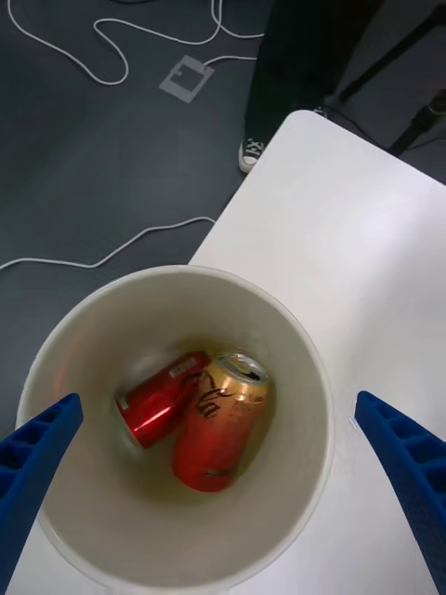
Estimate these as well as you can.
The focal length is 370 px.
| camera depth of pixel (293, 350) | 29.0 centimetres |
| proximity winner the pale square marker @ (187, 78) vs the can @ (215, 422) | the can |
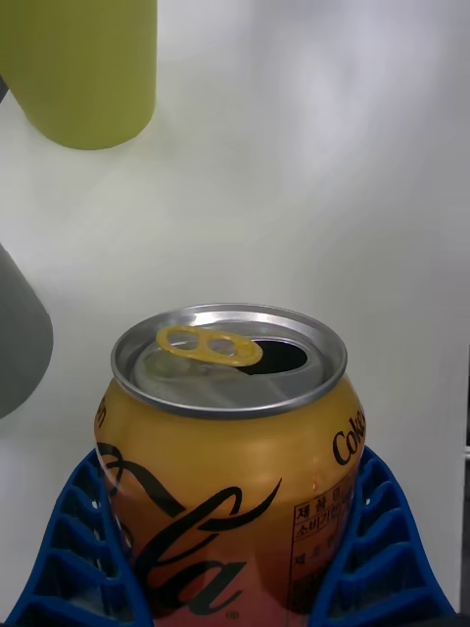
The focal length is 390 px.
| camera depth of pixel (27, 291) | 34.2 centimetres |
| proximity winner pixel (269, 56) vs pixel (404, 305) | pixel (404, 305) |
